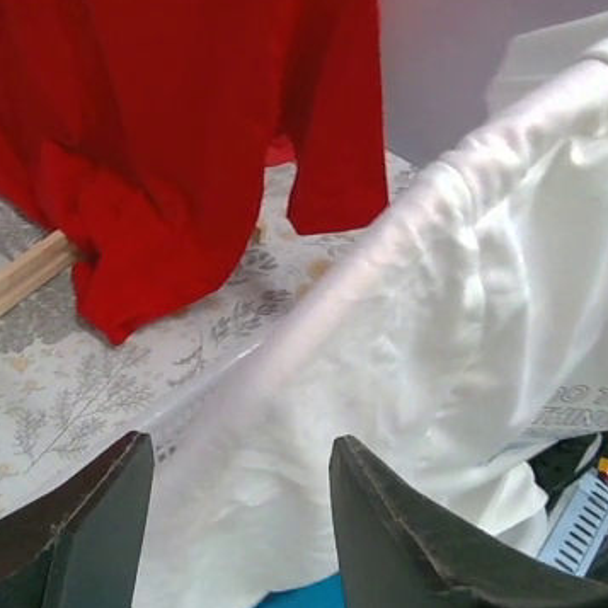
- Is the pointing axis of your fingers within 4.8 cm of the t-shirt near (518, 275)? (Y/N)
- N
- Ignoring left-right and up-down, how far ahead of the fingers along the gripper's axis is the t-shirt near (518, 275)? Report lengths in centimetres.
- 6.2 cm
